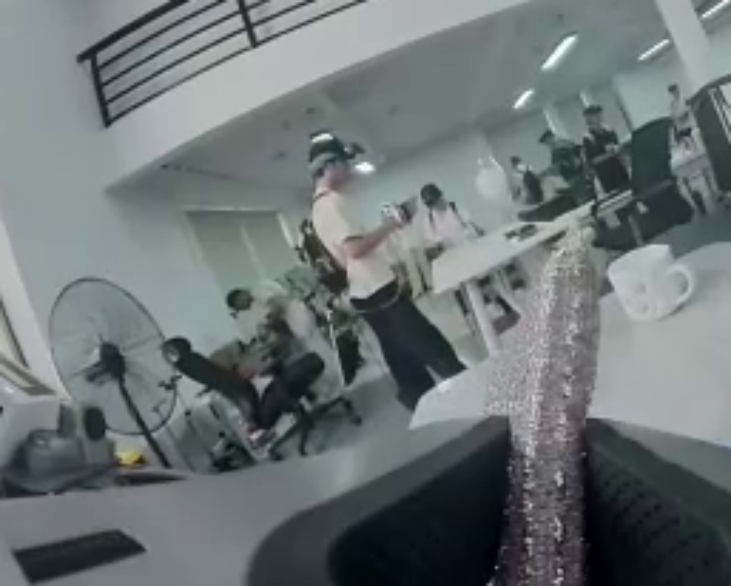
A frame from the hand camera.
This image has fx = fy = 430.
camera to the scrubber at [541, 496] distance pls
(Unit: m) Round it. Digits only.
0.09
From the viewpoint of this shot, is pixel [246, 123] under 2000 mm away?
No.
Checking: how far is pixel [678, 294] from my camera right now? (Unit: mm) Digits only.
499
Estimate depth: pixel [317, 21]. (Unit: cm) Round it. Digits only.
327
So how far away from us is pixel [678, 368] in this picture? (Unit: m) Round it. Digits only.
0.40
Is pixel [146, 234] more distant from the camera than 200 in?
No.
